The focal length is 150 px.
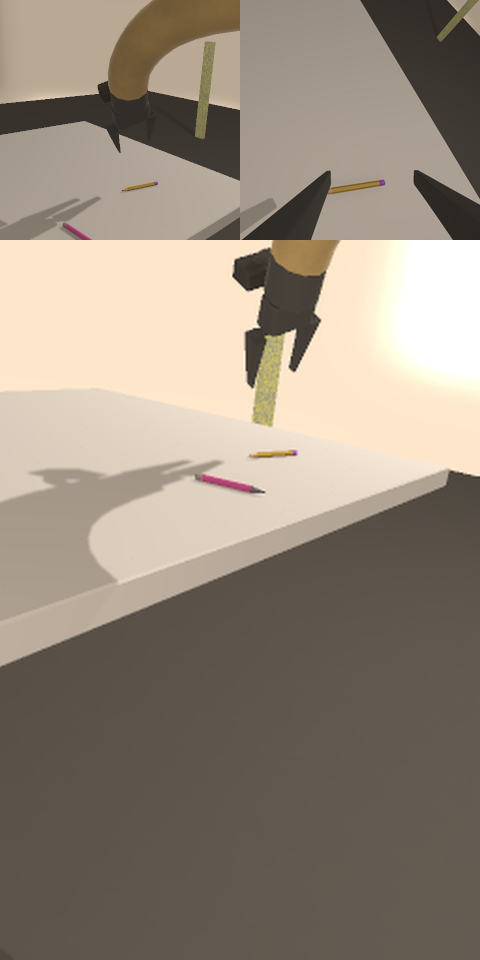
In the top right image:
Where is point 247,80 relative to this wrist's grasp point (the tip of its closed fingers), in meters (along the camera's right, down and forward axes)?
(-0.179, -0.103, 0.106)

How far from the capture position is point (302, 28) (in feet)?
1.032

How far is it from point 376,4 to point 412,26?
67.2 centimetres

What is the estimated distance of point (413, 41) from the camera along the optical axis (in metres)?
2.176

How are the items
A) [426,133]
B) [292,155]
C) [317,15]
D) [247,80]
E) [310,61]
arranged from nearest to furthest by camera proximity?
1. [292,155]
2. [247,80]
3. [310,61]
4. [426,133]
5. [317,15]

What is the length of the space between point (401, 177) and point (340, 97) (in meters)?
0.171

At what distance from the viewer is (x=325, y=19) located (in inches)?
14.06

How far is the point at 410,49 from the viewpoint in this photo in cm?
203.2

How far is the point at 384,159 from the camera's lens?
0.240 metres

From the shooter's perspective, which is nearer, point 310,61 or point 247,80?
point 247,80

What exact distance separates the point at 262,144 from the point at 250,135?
20 millimetres

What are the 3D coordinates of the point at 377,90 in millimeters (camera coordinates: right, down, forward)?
(38, -63, 310)

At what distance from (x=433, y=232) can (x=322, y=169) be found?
0.188m

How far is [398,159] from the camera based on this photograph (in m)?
0.250

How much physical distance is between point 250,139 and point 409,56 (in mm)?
2104

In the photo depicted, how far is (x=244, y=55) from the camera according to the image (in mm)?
237

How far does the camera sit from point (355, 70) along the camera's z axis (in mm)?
313

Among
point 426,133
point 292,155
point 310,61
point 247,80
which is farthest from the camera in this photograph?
point 426,133

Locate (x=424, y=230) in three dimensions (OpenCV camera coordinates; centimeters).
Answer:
(9.3, 15.9, 21.1)

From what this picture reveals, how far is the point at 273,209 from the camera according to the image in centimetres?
16.3

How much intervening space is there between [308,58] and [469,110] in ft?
7.056

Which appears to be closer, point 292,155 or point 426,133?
point 292,155

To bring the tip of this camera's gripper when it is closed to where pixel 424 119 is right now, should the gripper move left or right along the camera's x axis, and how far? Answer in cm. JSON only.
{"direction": "right", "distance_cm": 13.0}

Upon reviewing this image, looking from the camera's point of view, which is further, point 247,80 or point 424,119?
point 424,119

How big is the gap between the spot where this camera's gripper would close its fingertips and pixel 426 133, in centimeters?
22.7

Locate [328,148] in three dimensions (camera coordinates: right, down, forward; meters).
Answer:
(-0.046, 0.042, 0.216)
